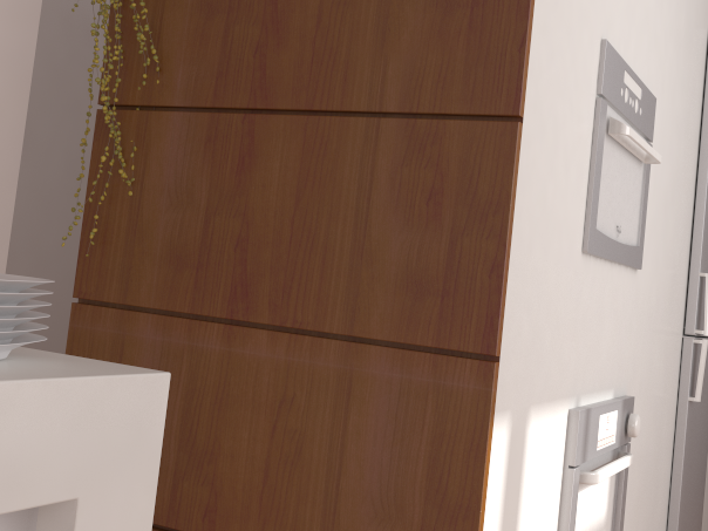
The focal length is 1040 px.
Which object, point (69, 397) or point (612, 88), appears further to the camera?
point (612, 88)

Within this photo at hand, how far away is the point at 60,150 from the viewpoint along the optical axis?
15.4 feet

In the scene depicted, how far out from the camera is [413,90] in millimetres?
1813

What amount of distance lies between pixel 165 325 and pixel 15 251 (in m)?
2.74

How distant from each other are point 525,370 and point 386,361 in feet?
0.87

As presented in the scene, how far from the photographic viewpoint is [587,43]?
2.09 m

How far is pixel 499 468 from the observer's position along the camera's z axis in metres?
1.79

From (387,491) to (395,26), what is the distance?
810mm

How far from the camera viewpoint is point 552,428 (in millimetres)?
2085

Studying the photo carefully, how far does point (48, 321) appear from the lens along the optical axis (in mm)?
4741

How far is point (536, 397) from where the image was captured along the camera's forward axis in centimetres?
196

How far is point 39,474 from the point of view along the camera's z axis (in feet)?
2.66

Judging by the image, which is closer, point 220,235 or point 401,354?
point 401,354

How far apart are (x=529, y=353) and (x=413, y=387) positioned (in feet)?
0.81

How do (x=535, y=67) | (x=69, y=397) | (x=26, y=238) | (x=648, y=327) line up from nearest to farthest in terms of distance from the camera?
(x=69, y=397) < (x=535, y=67) < (x=648, y=327) < (x=26, y=238)

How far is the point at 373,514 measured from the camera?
1.80 m

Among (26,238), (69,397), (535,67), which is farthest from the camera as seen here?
(26,238)

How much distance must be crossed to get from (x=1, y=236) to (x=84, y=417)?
3870mm

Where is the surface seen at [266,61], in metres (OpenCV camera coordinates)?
(-0.17, -0.39, 1.95)

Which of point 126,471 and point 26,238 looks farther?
point 26,238

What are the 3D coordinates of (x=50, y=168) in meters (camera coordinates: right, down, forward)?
(-1.37, -0.44, 4.65)

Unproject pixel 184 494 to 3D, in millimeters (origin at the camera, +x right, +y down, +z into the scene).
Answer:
(-316, 425, 1963)

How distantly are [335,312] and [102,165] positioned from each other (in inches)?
22.4
